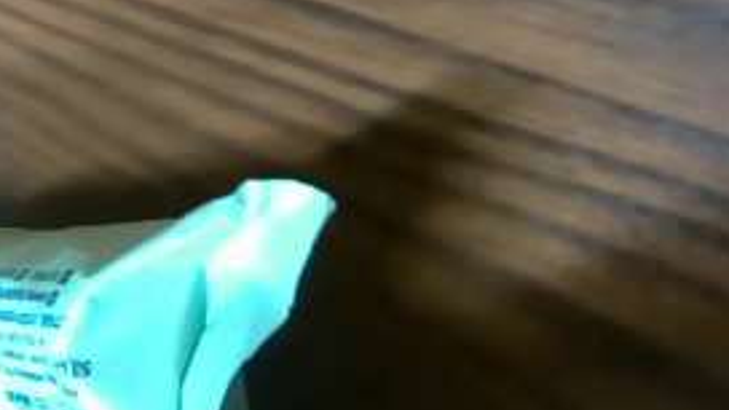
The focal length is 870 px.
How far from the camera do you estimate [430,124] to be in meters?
0.09

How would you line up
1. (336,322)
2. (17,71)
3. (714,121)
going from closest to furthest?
(714,121), (336,322), (17,71)

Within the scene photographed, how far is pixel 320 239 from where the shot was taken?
4.20 inches

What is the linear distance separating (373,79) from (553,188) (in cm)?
2.1

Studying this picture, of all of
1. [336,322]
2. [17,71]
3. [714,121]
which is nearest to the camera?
[714,121]

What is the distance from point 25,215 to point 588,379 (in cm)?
9.8

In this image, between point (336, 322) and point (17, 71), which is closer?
point (336, 322)

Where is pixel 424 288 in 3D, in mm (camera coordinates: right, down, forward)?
(6, 9, 100)

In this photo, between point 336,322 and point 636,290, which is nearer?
point 636,290

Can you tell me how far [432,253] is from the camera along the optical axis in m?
0.10

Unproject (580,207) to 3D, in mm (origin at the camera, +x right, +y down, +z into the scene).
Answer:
(19, 0, 86)

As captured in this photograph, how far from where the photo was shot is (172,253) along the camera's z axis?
0.09 m

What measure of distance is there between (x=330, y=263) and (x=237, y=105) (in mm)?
22

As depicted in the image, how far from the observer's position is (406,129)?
0.09 m

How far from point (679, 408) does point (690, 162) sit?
25mm

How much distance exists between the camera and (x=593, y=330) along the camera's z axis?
90 mm

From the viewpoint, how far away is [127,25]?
0.11 meters

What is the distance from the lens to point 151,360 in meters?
0.09

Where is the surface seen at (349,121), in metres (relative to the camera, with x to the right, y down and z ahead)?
(-0.002, -0.009, 0.098)

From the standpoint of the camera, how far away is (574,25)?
80 millimetres

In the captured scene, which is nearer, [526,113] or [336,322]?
[526,113]

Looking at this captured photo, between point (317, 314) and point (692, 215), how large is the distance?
0.155 ft

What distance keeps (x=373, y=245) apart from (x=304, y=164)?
1.3cm
